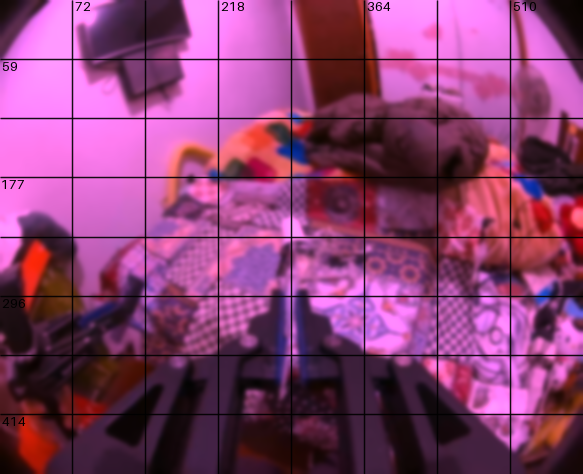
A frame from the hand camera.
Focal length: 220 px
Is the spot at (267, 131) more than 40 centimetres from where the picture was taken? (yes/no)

yes

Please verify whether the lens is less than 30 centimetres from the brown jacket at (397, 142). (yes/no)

no

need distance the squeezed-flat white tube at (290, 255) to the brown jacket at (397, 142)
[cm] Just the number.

41.5

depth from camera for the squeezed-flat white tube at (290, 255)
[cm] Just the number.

12.7

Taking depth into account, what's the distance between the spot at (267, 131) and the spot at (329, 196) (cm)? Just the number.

46.1

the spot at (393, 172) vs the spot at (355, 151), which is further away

spot at (355, 151)

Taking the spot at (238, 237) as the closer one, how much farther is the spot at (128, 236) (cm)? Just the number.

55.5

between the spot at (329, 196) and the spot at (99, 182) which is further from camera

spot at (99, 182)

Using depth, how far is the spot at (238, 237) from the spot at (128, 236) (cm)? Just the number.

99.6

